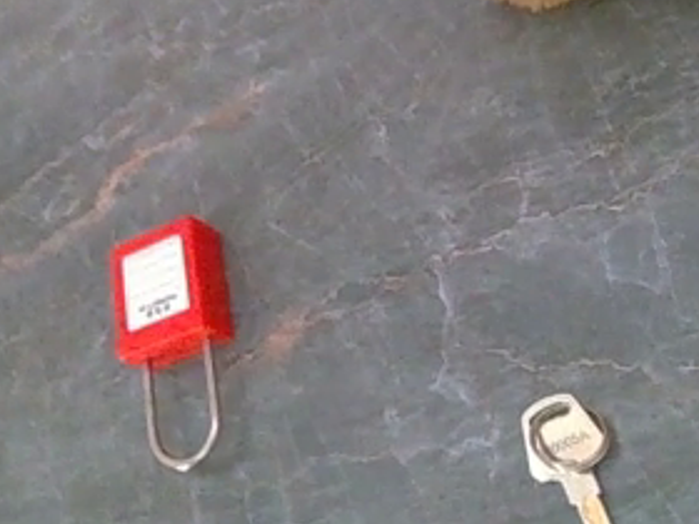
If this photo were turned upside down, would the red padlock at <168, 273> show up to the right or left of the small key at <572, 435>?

right

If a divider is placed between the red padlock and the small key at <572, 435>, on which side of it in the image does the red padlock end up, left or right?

left

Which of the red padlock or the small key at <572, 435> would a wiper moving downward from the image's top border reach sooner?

the red padlock

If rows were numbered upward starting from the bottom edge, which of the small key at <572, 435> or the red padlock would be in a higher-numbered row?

the red padlock

